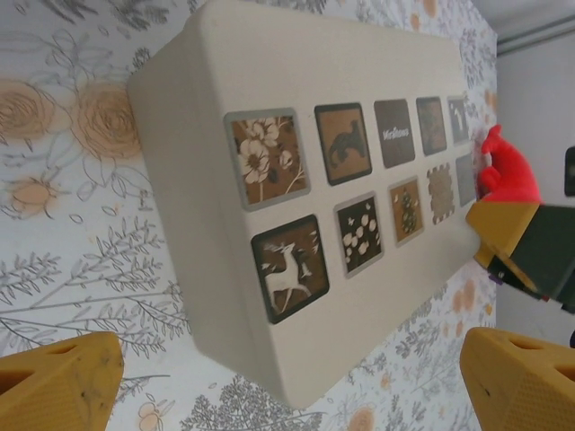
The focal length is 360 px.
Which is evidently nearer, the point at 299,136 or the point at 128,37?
the point at 299,136

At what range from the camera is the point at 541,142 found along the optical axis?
25.99 inches

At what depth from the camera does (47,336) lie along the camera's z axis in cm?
16.3

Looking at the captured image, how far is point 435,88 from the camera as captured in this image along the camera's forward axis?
251mm

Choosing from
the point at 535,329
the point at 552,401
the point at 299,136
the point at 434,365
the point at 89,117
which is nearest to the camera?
the point at 552,401

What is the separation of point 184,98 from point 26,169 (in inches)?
3.17

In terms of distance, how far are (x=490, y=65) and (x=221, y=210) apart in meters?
0.65

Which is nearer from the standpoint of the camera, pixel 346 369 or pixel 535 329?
pixel 346 369

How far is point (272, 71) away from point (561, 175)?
70.7cm

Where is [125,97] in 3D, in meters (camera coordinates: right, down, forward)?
(-0.085, -0.064, 0.189)

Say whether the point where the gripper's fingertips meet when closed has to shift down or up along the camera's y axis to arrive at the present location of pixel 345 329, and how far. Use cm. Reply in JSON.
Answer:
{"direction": "down", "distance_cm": 2.2}

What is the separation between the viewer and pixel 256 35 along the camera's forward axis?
0.14 meters

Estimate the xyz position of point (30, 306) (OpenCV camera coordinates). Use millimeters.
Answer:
(-115, 41, 159)

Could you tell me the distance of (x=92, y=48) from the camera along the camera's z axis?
0.18 metres

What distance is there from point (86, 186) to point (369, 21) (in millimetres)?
311

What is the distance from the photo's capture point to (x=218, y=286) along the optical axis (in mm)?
170

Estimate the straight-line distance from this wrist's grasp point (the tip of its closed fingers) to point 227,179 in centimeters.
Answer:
7.0

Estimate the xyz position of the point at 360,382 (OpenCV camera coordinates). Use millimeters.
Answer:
(72, 156, 327)

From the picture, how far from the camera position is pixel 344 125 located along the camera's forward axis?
0.586ft

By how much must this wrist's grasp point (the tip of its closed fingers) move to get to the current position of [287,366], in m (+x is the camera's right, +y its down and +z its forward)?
(0.000, 0.030, 0.057)

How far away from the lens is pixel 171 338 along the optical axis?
0.669ft

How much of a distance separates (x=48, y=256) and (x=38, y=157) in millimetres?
46

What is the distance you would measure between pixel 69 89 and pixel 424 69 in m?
0.22

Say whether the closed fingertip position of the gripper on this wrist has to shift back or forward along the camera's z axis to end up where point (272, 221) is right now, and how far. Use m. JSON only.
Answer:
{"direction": "forward", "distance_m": 0.052}

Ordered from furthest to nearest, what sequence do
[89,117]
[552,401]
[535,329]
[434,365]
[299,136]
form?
[535,329], [434,365], [89,117], [299,136], [552,401]

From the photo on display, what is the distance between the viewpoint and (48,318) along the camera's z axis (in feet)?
0.54
